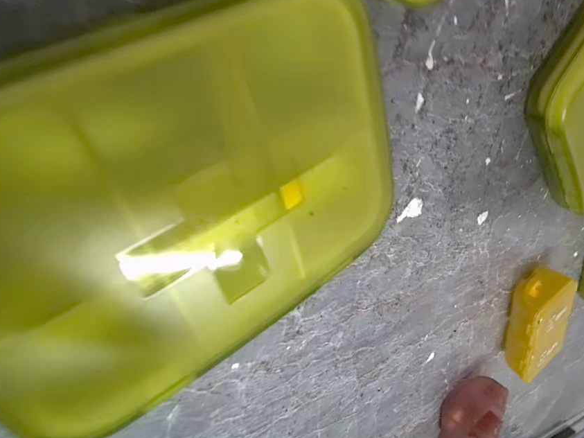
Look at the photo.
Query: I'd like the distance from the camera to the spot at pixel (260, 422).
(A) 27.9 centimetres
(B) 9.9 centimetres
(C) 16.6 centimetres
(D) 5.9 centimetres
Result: (C) 16.6 centimetres
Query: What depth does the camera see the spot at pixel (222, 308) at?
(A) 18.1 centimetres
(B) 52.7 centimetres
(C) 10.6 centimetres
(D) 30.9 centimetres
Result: (C) 10.6 centimetres
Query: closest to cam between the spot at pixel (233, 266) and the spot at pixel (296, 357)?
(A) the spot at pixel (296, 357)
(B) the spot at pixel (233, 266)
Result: (B) the spot at pixel (233, 266)
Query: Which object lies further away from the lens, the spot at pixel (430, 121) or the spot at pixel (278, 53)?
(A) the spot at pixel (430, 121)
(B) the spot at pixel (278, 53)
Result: (A) the spot at pixel (430, 121)
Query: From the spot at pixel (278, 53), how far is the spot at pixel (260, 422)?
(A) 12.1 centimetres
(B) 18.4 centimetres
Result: (A) 12.1 centimetres
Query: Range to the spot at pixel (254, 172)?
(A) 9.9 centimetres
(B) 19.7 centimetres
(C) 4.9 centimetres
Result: (A) 9.9 centimetres
